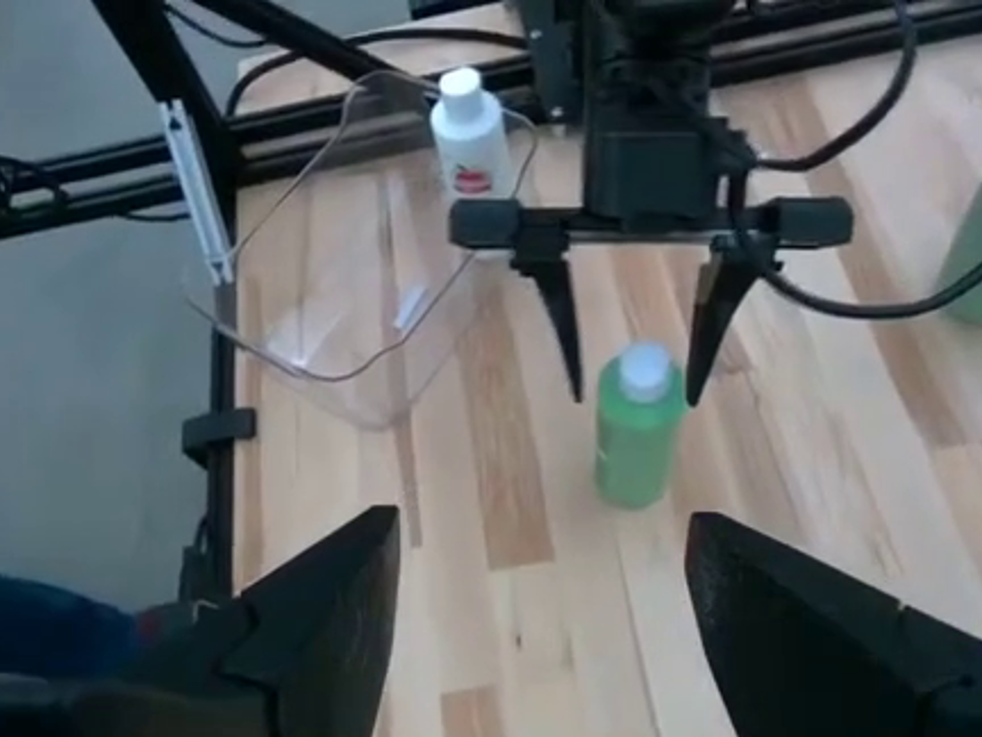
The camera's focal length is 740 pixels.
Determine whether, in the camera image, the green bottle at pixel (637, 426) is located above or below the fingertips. Above
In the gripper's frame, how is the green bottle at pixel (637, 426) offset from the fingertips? 7.4 centimetres right / 9.2 centimetres down / 27.6 centimetres forward
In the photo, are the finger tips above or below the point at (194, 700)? Above
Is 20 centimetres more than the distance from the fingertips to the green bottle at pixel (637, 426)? No
